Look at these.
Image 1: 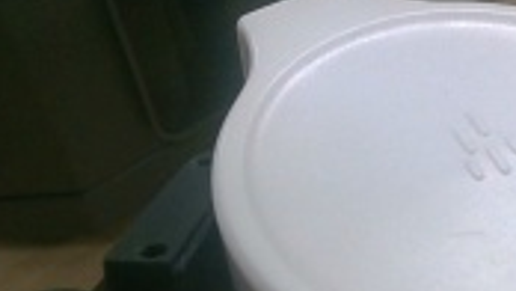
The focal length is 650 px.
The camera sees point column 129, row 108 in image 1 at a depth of twenty-four centimetres.
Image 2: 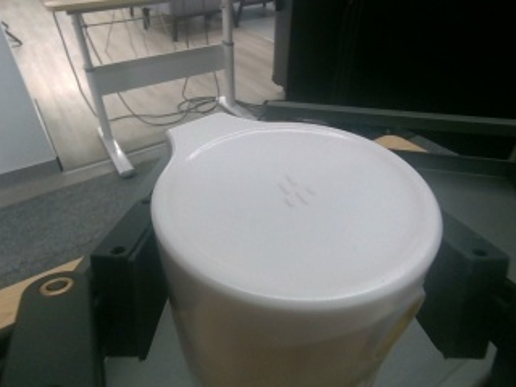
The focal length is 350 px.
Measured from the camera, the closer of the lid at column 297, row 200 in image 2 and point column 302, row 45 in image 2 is the lid at column 297, row 200 in image 2.
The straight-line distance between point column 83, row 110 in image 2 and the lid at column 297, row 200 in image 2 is two hundred sixty-five centimetres.
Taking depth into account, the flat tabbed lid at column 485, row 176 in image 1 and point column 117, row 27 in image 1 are seventeen centimetres apart.
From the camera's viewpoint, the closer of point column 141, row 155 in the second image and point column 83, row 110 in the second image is point column 141, row 155 in the second image.
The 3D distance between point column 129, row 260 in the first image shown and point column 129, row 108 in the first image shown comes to sixteen centimetres.
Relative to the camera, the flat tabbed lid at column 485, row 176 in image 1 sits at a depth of seven centimetres.
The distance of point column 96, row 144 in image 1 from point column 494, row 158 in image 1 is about eighteen centimetres.
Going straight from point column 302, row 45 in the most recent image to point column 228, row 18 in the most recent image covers eighty-four centimetres.
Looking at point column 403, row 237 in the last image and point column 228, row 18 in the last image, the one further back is point column 228, row 18 in the last image.
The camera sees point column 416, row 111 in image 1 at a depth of eight centimetres.
